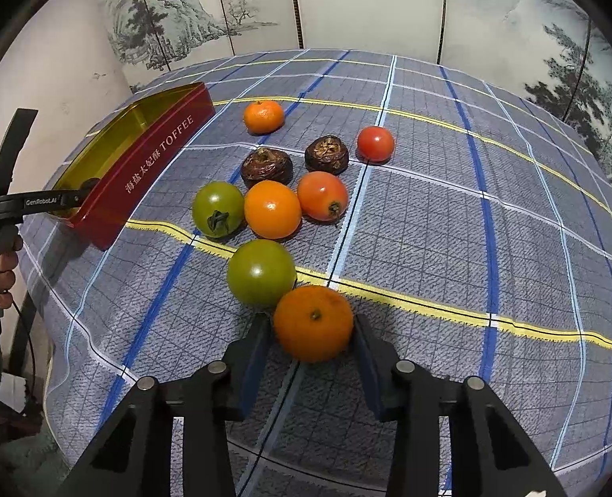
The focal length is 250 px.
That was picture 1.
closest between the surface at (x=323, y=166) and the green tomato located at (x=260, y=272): green tomato located at (x=260, y=272)
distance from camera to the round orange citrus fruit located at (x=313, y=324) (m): 0.100
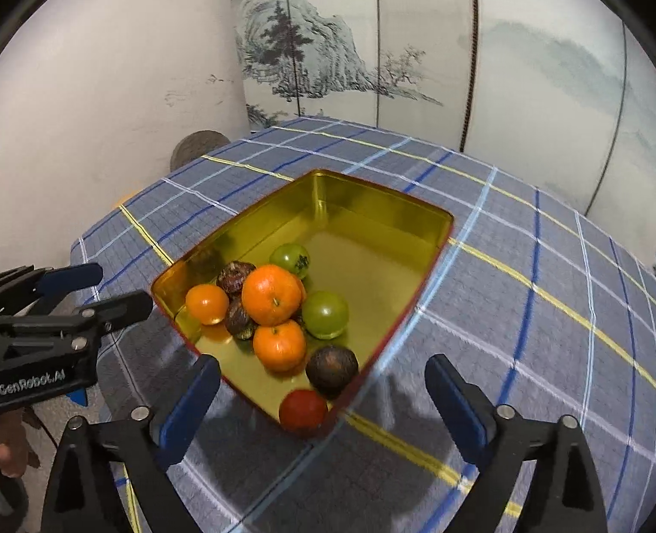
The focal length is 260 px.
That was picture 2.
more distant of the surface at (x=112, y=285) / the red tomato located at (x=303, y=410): surface at (x=112, y=285)
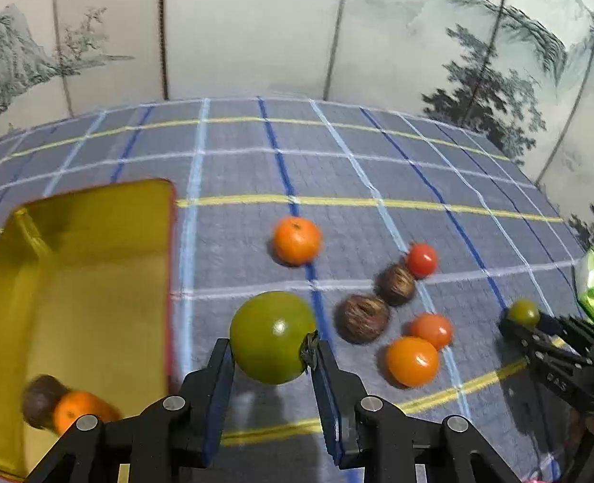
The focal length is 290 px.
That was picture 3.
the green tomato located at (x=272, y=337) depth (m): 0.112
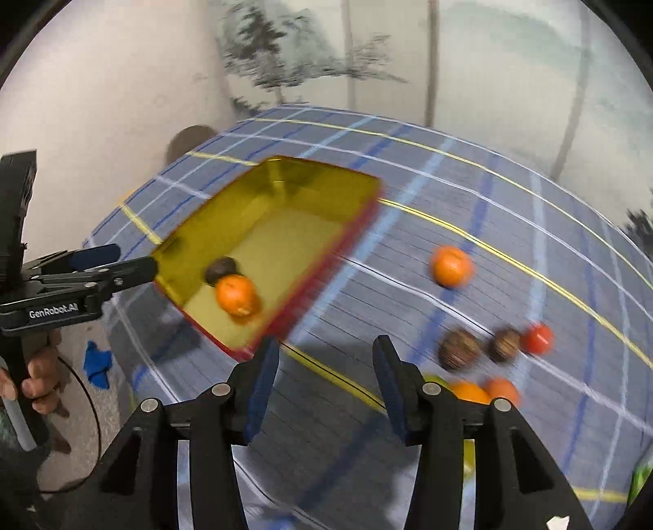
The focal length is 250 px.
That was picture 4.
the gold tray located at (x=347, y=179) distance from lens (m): 0.293
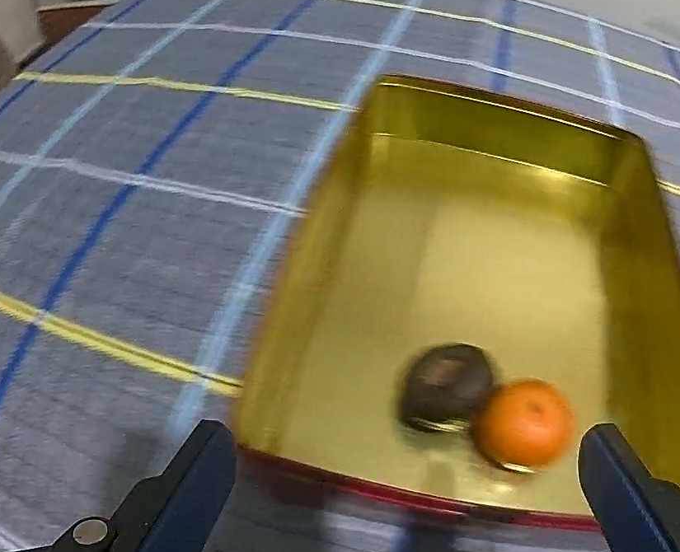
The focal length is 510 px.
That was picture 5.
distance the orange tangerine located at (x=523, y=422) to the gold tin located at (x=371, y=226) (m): 0.139
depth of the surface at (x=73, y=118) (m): 0.353
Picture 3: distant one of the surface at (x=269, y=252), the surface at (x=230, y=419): surface at (x=269, y=252)
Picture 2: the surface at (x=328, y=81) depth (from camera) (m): 1.095
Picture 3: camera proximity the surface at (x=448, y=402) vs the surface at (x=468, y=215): surface at (x=448, y=402)
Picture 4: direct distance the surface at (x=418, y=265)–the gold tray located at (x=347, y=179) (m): 0.136
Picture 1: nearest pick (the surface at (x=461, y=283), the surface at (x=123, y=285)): surface at (x=461, y=283)
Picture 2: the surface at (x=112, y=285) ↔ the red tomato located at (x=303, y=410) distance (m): 0.292
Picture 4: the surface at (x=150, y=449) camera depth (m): 0.045
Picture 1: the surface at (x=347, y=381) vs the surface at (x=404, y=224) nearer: surface at (x=347, y=381)
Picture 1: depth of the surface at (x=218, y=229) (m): 0.146
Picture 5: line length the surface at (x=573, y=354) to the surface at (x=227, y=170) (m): 0.228
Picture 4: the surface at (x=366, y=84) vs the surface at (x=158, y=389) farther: surface at (x=366, y=84)
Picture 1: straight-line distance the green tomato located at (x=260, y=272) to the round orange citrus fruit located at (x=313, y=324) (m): 0.035
